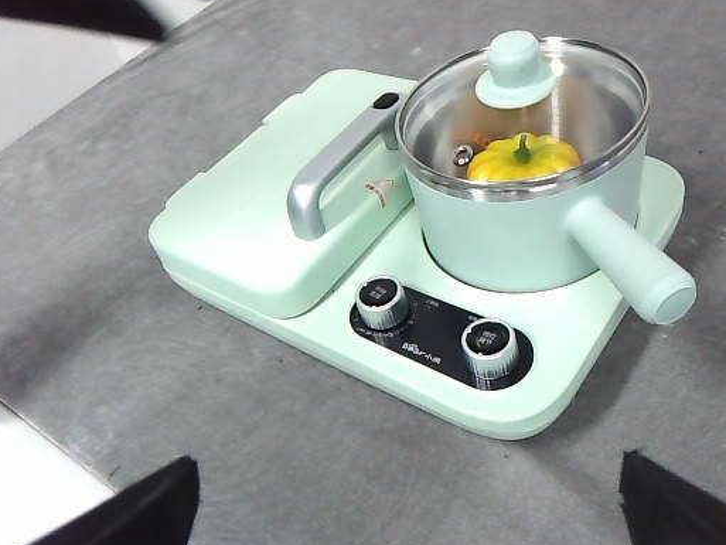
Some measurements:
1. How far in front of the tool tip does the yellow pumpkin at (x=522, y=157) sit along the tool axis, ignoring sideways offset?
about 330 millimetres
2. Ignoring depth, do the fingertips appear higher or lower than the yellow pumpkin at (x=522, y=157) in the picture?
lower
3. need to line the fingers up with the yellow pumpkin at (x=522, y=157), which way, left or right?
right
